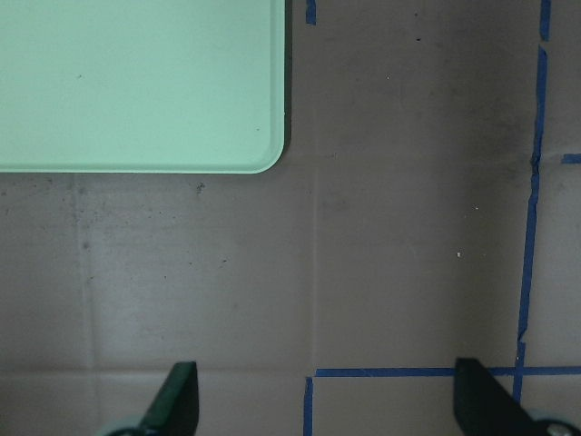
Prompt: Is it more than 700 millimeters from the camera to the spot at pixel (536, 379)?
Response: no

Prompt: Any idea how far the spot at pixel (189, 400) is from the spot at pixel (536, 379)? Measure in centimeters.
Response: Just about 47.6 centimeters.

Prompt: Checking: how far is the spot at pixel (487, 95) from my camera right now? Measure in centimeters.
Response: The spot at pixel (487, 95) sits about 43.0 centimeters away.

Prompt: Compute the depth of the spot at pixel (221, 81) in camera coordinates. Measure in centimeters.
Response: I'd say 42.4 centimeters.

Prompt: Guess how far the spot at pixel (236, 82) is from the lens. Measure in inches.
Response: Maybe 16.7 inches.

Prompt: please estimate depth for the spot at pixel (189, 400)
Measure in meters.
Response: The camera is 0.135 meters from the spot at pixel (189, 400).

